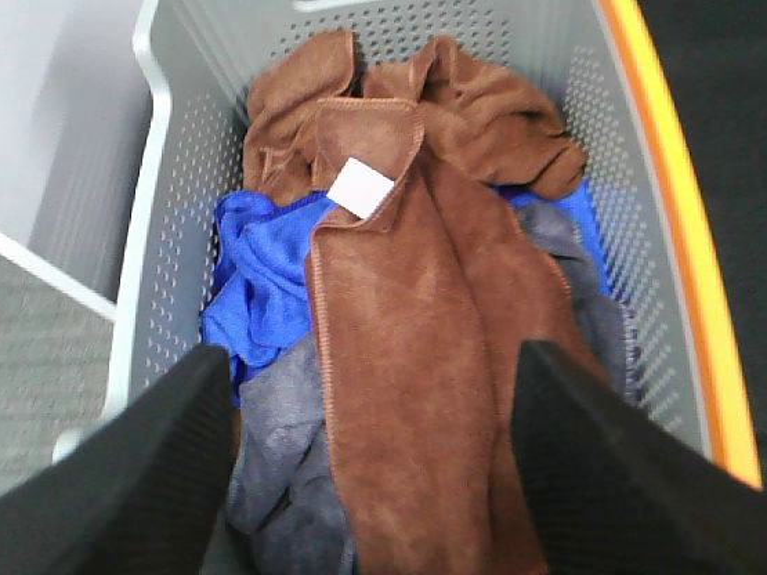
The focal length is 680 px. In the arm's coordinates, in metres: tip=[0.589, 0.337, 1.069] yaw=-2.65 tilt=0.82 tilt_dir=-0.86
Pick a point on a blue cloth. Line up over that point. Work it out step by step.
Blue cloth: pixel (261, 279)
Where the gripper would land: (463, 476)
Gap right in the picture ≈ -0.121 m
Gap up in the picture ≈ 0.116 m
Picture right, in the arm's axes = (cos(yaw), sin(yaw)) = (cos(-2.65), sin(-2.65)) = (-0.882, -0.472)
Picture up, in the arm's axes = (-sin(yaw), cos(yaw)) = (0.472, -0.882)
Move = gap right × picture right + gap up × picture up = -0.121 × (-0.882, -0.472) + 0.116 × (0.472, -0.882) = (0.161, -0.045) m
Goal = tip + move = (0.589, 0.337) + (0.161, -0.045) = (0.750, 0.292) m
Distance to move = √(0.161² + (-0.045)²) = 0.167 m
Lined up to begin with (within 0.02 m)? 0.167 ≥ 0.02, so no
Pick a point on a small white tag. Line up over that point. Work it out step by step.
Small white tag: pixel (361, 184)
Where the gripper would land: (463, 476)
Gap right in the picture ≈ -0.047 m
Gap up in the picture ≈ 0.151 m
Picture right, in the arm's axes = (cos(yaw), sin(yaw)) = (cos(-2.65), sin(-2.65)) = (-0.882, -0.472)
Picture up, in the arm's axes = (-sin(yaw), cos(yaw)) = (0.472, -0.882)
Move = gap right × picture right + gap up × picture up = -0.047 × (-0.882, -0.472) + 0.151 × (0.472, -0.882) = (0.113, -0.111) m
Goal = tip + move = (0.589, 0.337) + (0.113, -0.111) = (0.702, 0.226) m
Distance to move = √(0.113² + (-0.111)²) = 0.158 m
Lined up to begin with (within 0.02 m)? 0.158 ≥ 0.02, so no
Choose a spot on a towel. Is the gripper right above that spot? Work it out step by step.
Towel: pixel (413, 355)
Where the gripper would land: (463, 476)
Gap right in the picture ≈ -0.024 m
Gap up in the picture ≈ 0.061 m
Picture right, in the arm's axes = (cos(yaw), sin(yaw)) = (cos(-2.65), sin(-2.65)) = (-0.882, -0.472)
Picture up, in the arm's axes = (-sin(yaw), cos(yaw)) = (0.472, -0.882)
Move = gap right × picture right + gap up × picture up = -0.024 × (-0.882, -0.472) + 0.061 × (0.472, -0.882) = (0.050, -0.042) m
Goal = tip + move = (0.589, 0.337) + (0.050, -0.042) = (0.639, 0.295) m
Distance to move = √(0.050² + (-0.042)²) = 0.065 m
Lined up (within 0.02 m)? 0.065 ≥ 0.02, so no
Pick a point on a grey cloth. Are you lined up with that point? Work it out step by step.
Grey cloth: pixel (282, 449)
Where the gripper would land: (463, 476)
Gap right in the picture ≈ -0.100 m
Gap up in the picture ≈ 0.016 m
Picture right, in the arm's axes = (cos(yaw), sin(yaw)) = (cos(-2.65), sin(-2.65)) = (-0.882, -0.472)
Picture up, in the arm's axes = (-sin(yaw), cos(yaw)) = (0.472, -0.882)
Move = gap right × picture right + gap up × picture up = -0.100 × (-0.882, -0.472) + 0.016 × (0.472, -0.882) = (0.096, 0.033) m
Goal = tip + move = (0.589, 0.337) + (0.096, 0.033) = (0.685, 0.370) m
Distance to move = √(0.096² + 0.033²) = 0.102 m
Lined up (within 0.02 m)? 0.102 ≥ 0.02, so no
